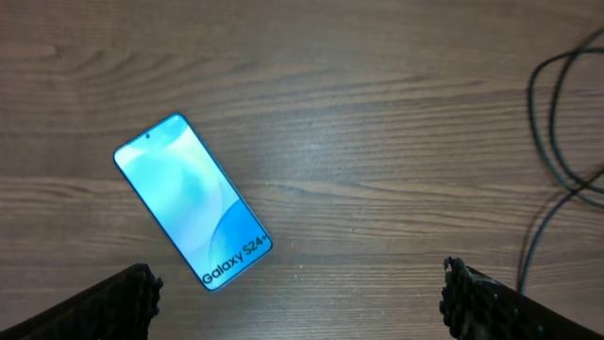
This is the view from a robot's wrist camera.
Query: What would you say the width of the phone seen at x=173, y=171 is?
a: 3 inches
b: 6 inches
Result: a
Query: Actual length of the phone seen at x=173, y=171, please.
a: 6 inches
b: 3 inches
c: 13 inches
Result: a
